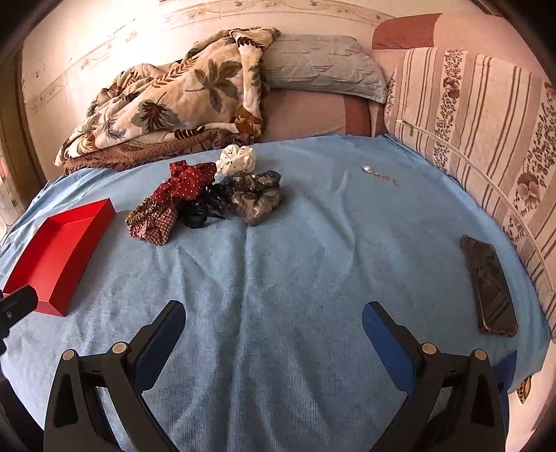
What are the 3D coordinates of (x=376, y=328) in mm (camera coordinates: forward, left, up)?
(88, -49, -42)

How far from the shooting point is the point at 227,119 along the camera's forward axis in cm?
51.5

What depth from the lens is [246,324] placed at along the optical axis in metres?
0.180

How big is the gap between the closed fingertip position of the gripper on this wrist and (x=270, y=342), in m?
0.062

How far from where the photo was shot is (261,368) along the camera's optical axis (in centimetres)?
14.9

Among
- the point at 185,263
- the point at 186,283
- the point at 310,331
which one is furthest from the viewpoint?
the point at 185,263

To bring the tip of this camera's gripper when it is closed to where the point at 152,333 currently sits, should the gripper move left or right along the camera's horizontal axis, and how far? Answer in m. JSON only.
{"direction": "left", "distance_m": 0.053}

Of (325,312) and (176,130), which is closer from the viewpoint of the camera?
(325,312)

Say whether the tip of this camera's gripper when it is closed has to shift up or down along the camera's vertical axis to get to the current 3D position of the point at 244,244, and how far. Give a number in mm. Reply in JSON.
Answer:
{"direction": "up", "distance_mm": 31}

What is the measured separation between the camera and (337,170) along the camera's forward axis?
1.281 ft

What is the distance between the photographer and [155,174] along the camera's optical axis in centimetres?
43.9

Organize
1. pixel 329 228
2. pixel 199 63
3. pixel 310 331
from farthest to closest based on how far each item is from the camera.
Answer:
pixel 199 63
pixel 329 228
pixel 310 331

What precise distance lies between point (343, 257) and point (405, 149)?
1.600 feet

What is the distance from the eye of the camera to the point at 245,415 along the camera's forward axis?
4.67 inches

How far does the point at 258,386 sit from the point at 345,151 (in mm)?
498

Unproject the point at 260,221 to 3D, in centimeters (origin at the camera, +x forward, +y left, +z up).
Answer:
(28.7, 1.8, 2.5)

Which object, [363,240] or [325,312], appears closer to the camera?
[325,312]

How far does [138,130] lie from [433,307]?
70.5cm

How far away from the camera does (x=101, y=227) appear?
0.922 feet

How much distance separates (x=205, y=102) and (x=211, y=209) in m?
0.358

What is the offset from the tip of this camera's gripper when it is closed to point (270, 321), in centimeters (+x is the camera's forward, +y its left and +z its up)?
(5.3, 0.5, -3.6)

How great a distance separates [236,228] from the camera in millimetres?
280

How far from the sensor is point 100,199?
38.1 cm

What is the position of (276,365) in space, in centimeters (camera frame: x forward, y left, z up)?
(15.0, -0.1, -10.0)

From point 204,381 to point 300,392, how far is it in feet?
0.249

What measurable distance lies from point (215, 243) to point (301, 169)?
231 mm

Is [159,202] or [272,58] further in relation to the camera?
[272,58]
